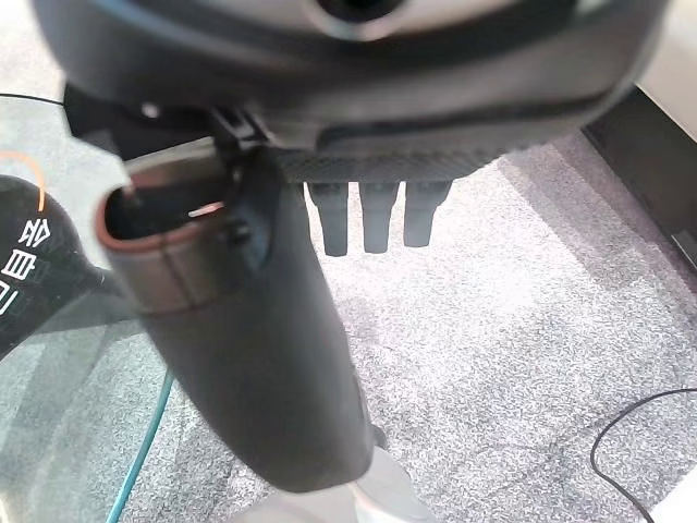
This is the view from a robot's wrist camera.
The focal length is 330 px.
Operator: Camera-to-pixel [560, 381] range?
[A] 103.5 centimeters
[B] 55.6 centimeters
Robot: B
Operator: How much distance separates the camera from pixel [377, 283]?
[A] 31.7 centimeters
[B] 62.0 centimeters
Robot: B
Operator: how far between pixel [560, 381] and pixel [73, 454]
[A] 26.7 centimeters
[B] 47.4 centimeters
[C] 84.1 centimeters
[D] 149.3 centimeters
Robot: C
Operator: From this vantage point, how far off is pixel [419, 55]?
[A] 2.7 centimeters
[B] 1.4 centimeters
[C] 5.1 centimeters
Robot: C
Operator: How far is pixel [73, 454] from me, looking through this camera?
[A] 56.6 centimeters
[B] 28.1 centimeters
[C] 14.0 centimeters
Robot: A
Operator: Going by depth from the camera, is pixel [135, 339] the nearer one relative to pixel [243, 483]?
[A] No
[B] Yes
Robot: A
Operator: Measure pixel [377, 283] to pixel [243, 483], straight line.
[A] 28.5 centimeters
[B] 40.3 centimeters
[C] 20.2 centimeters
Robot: B
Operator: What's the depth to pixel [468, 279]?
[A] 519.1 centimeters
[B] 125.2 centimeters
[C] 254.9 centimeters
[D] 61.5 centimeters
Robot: D
